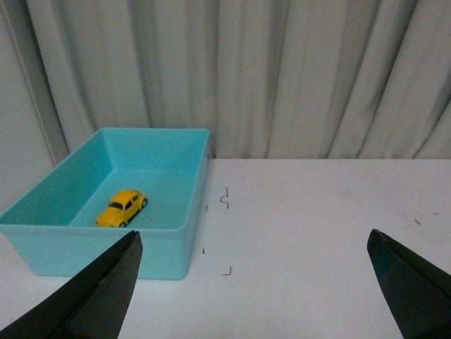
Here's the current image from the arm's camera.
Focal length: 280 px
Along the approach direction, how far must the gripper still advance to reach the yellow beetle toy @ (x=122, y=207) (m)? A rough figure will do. 0.28 meters
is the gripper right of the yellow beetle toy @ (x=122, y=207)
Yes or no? yes
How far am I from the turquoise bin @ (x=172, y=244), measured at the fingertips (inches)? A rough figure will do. 10 inches
